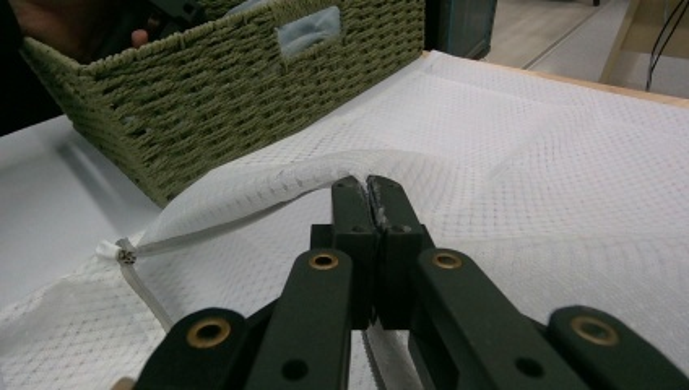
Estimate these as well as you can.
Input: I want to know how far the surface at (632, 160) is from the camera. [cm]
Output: about 26.7cm
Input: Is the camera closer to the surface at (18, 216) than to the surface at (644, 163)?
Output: no
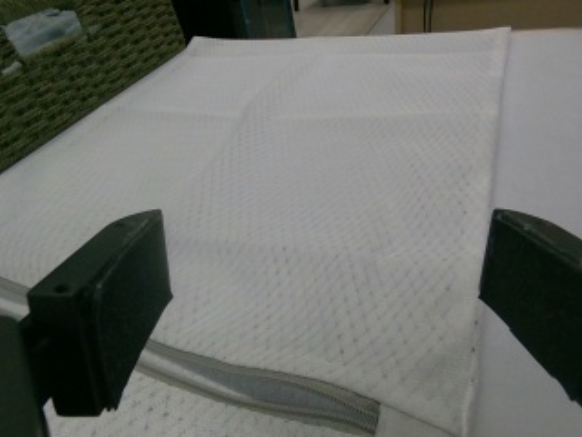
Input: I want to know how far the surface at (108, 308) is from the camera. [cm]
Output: about 7.3cm
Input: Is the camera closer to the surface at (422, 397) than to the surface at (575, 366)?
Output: no
